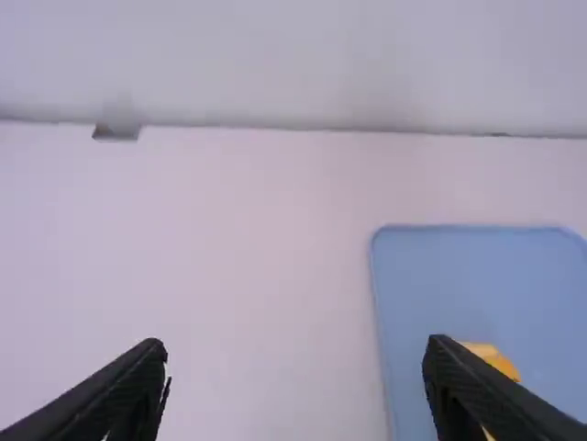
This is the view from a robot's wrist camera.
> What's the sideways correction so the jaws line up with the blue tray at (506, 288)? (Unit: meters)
0.240 m to the right
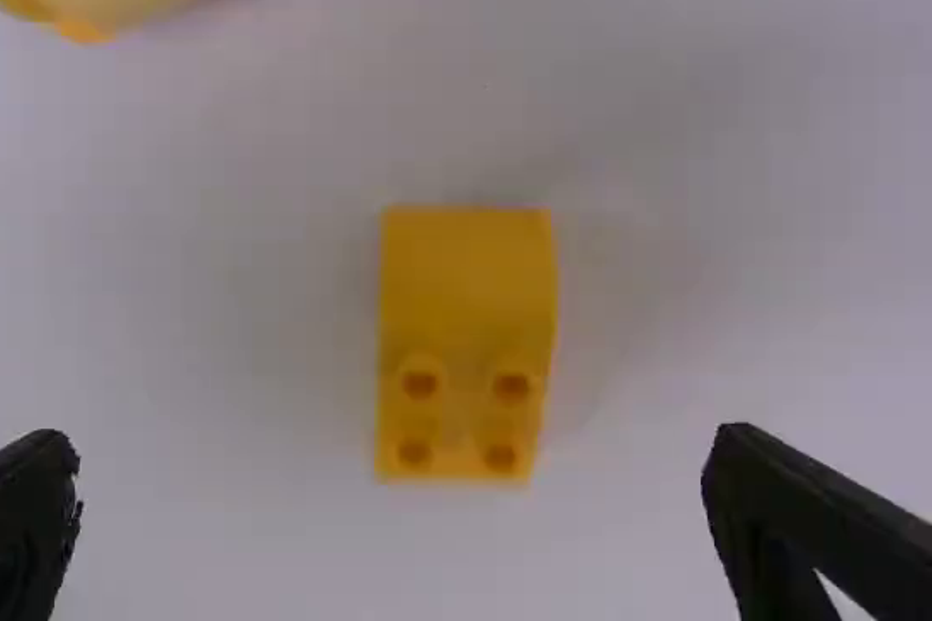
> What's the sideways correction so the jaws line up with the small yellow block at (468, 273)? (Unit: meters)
0.013 m to the right
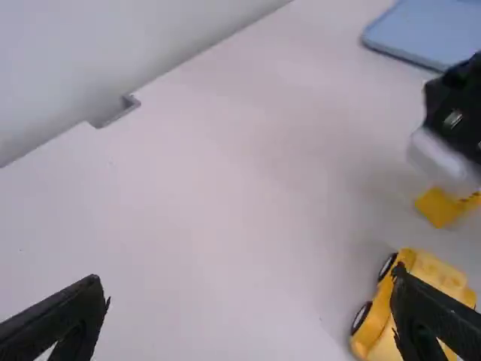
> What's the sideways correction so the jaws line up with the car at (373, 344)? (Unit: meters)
0.082 m to the right
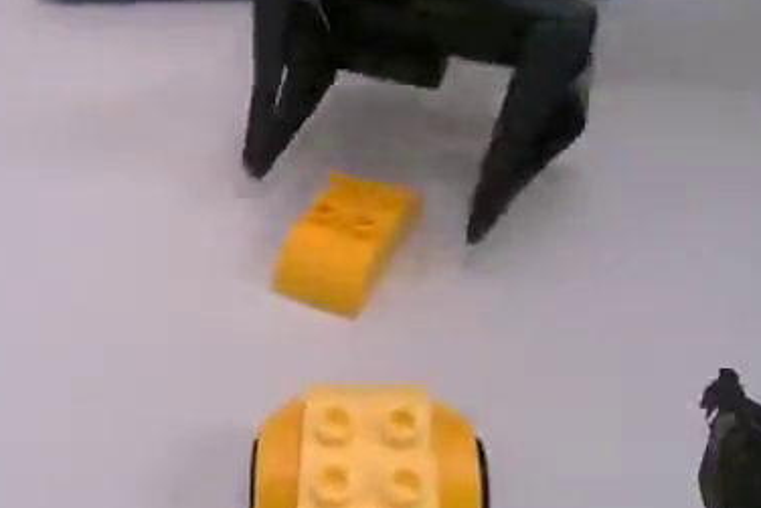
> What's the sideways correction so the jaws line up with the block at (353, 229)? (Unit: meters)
0.013 m to the right
